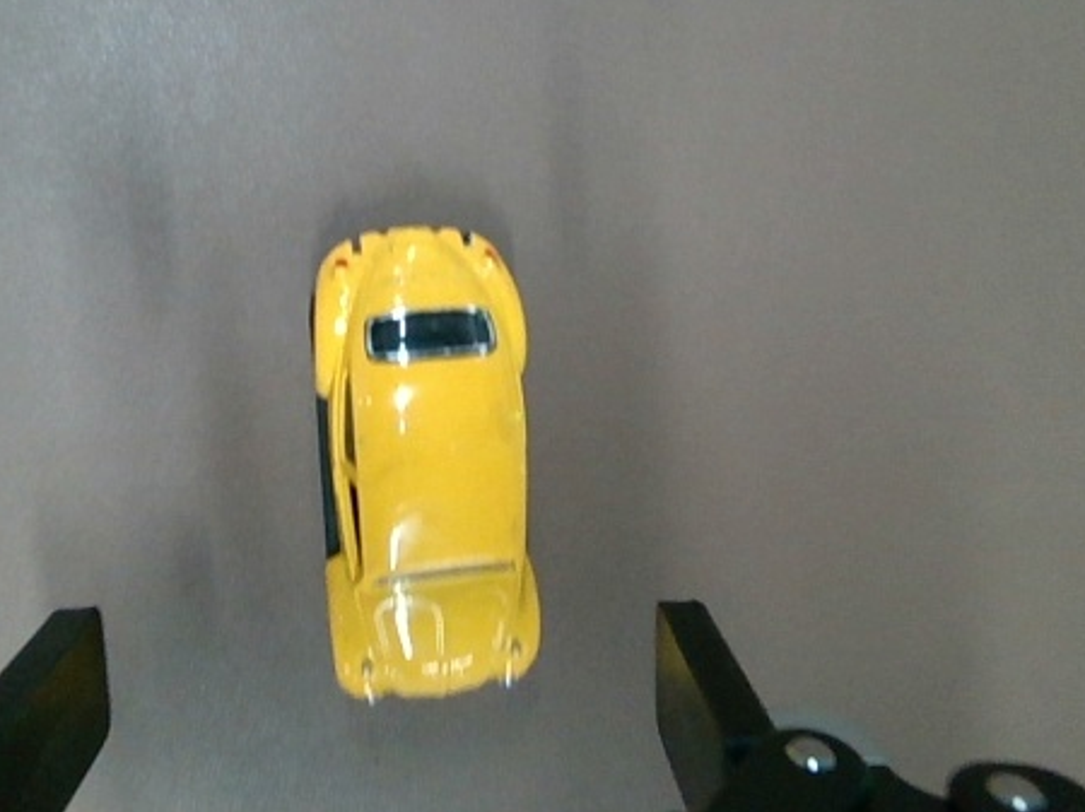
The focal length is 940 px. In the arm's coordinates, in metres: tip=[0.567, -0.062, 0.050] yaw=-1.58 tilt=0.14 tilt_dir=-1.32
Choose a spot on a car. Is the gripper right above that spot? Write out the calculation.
Car: at (425, 463)
Where the gripper would land: (373, 555)
Offset right in the picture ≈ 0.011 m
Offset up in the picture ≈ 0.019 m
Picture right, in the arm's axes = (cos(yaw), sin(yaw)) = (cos(-1.58), sin(-1.58)) = (-0.009, -1.000)
Picture up, in the arm's axes = (-sin(yaw), cos(yaw)) = (1.000, -0.009)
Move = offset right * picture right + offset up * picture up = 0.011 * (-0.009, -1.000) + 0.019 * (1.000, -0.009) = (0.019, -0.011) m
Target = tip + move = (0.567, -0.062) + (0.019, -0.011) = (0.586, -0.073) m
Length of the move = sqrt(0.019^2 + (-0.011)^2) = 0.022 m
Lined up (within 0.02 m)? 0.022 >= 0.02, so no
